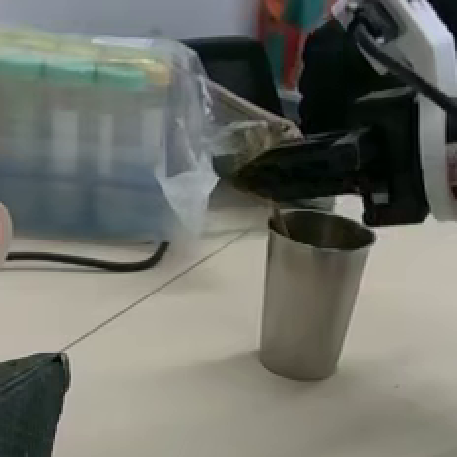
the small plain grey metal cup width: 5.1 cm.
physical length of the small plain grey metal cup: 9.6 cm.
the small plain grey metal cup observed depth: 41.3 cm.
